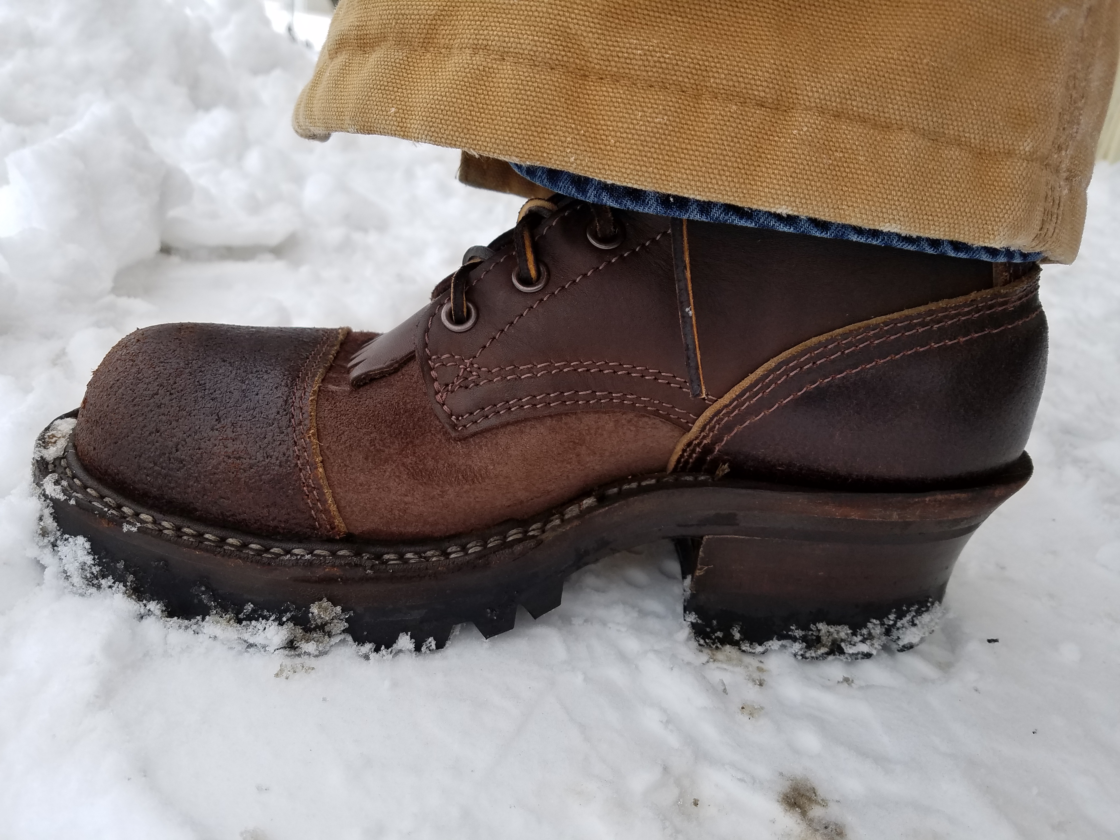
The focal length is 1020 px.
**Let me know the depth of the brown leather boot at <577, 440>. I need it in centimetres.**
32cm

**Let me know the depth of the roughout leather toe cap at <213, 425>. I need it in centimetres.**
32cm

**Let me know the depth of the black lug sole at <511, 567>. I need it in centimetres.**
33cm

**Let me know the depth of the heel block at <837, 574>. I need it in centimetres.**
33cm

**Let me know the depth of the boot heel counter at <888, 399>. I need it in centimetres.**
30cm

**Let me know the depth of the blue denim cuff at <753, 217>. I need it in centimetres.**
28cm

